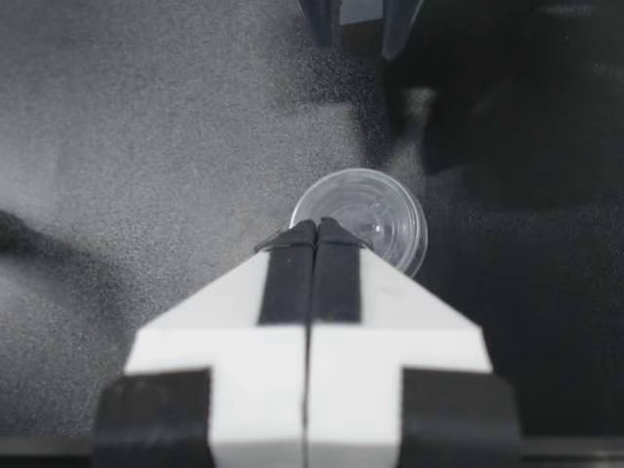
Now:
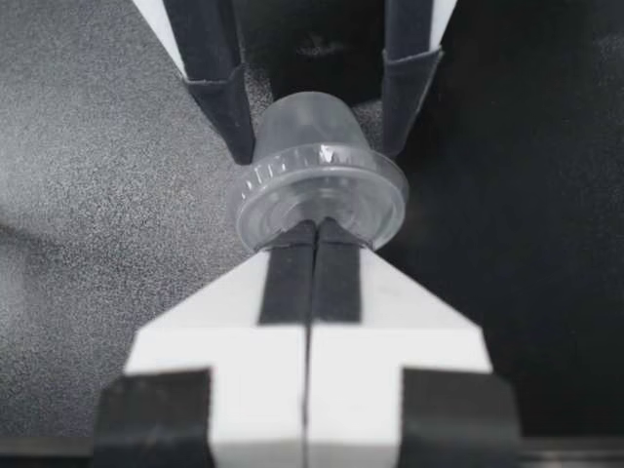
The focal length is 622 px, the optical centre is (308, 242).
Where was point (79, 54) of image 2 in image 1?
[165, 120]
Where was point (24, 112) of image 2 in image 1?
[114, 162]
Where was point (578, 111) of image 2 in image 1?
[561, 205]
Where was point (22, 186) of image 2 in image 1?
[107, 222]
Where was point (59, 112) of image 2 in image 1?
[144, 165]
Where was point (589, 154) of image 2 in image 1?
[567, 238]
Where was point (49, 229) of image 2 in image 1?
[127, 259]
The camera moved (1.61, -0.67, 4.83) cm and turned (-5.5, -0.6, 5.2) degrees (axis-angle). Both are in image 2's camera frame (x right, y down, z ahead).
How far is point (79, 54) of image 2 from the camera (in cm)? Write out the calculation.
In image 1: (165, 120)
Lens distortion: small
Without the rotation = (165, 120) rotated by (5.5, 0.6, -5.2) degrees = (155, 71)
Parallax in x = 155 - 79 = 76 px
Pixels from centre = 155 - 308 = -153 px
Depth = (focal length * move right - pixels from centre * move ahead) / parallax = (622 * 1.61 - (-153) * 4.83) / 76 = (1001.42 - (-738.99)) / 76 = 1740.41 / 76 = 22.9 cm
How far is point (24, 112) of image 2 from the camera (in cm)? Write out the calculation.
In image 1: (114, 162)
Lens distortion: small
Without the rotation = (114, 162) rotated by (5.5, 0.6, -5.2) degrees = (109, 119)
Parallax in x = 109 - 24 = 85 px
Pixels from centre = 109 - 308 = -199 px
Depth = (focal length * move right - pixels from centre * move ahead) / parallax = (622 * 1.61 - (-199) * 4.83) / 85 = (1001.42 - (-961.17)) / 85 = 1962.59 / 85 = 23.1 cm
